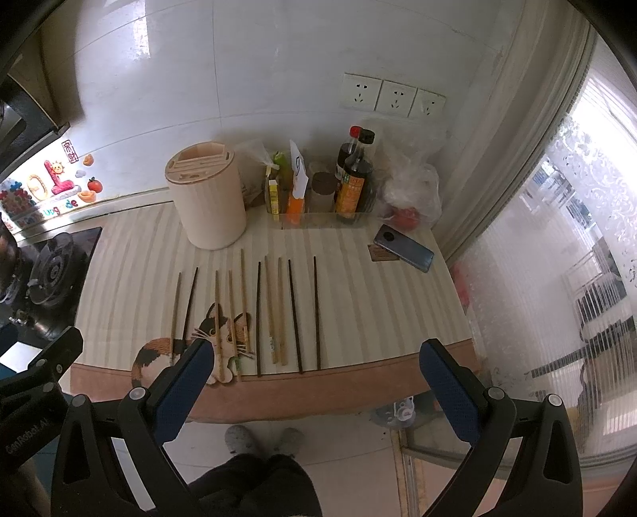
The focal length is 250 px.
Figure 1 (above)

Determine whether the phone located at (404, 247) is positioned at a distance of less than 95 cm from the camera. yes
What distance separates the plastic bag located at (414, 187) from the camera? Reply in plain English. That's 55.1 cm.
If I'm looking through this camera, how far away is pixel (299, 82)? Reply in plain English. About 39.3 cm.
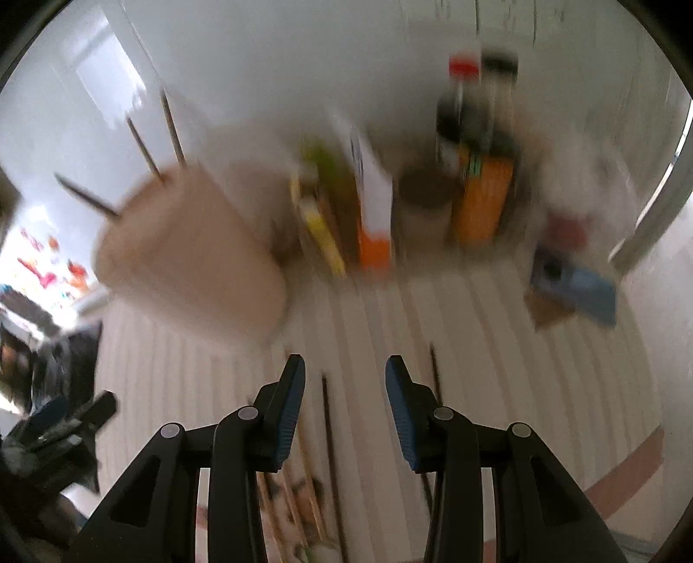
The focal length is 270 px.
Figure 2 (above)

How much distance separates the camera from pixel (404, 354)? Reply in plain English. The depth is 28.4 cm.
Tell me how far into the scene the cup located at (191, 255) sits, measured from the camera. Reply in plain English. The cup located at (191, 255) sits about 20.3 cm away.
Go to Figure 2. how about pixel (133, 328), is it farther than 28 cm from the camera yes
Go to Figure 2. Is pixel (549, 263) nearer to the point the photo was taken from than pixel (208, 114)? no
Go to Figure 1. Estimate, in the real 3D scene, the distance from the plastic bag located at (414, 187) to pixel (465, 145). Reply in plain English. 20.3 cm
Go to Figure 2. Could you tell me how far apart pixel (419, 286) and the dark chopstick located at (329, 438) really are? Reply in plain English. Approximately 20.3 cm.
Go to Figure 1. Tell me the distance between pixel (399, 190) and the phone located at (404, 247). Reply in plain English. Around 15.6 cm, point to point.
